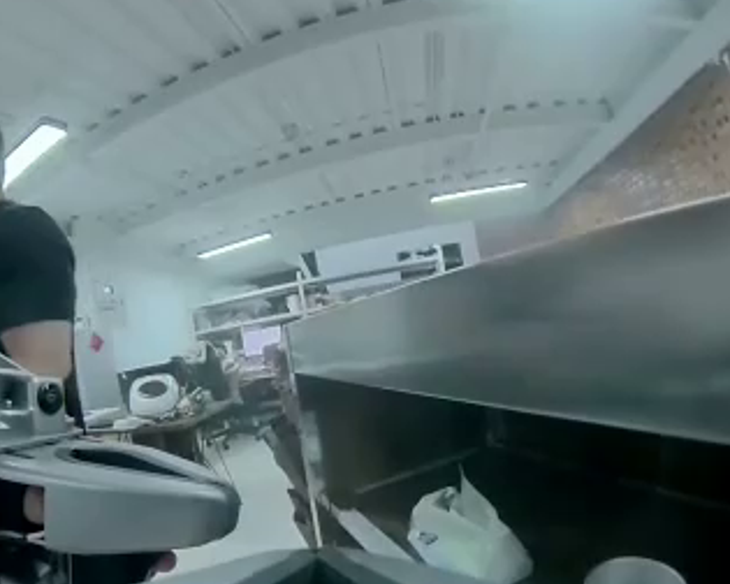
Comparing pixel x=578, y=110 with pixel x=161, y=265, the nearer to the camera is pixel x=578, y=110.
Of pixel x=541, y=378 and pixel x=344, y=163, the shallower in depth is pixel x=541, y=378.
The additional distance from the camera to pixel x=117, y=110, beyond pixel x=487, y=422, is four feet.
